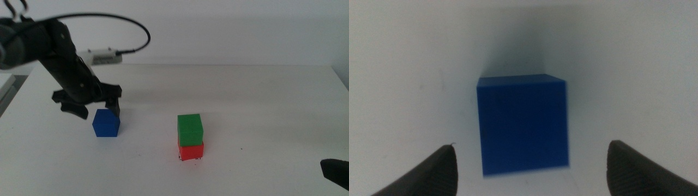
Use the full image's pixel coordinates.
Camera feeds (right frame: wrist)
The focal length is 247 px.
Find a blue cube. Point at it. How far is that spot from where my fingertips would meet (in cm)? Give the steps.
Where the fingertips would meet: at (531, 162), depth ≈ 11.9 cm
Blue cube: at (523, 125), depth ≈ 13.7 cm
Forward = object depth - fingertip depth = 13.7 - 11.9 = 1.8 cm
Right of the fingertips ≈ -0.4 cm
Down from the fingertips ≈ -1.6 cm
Distance = sqrt(forward^2 + right^2 + down^2) = sqrt(1.8^2 + (-0.4)^2 + (-1.6)^2) = 2.4 cm
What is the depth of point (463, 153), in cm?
18.7
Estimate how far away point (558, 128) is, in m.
0.147
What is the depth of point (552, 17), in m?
0.180
